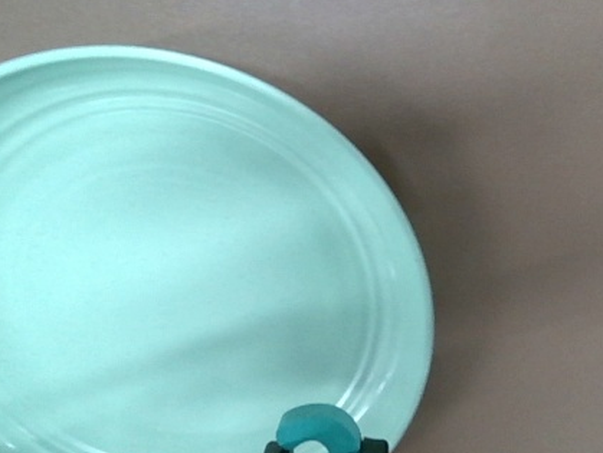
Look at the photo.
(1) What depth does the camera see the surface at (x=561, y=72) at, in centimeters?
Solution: Roughly 19.1 cm.
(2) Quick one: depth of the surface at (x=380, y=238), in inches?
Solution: 7.8 in or so.
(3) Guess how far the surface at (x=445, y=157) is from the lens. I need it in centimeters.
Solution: About 20.3 cm.
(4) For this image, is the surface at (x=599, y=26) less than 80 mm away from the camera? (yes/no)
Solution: no
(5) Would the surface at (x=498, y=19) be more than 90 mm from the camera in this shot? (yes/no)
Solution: yes
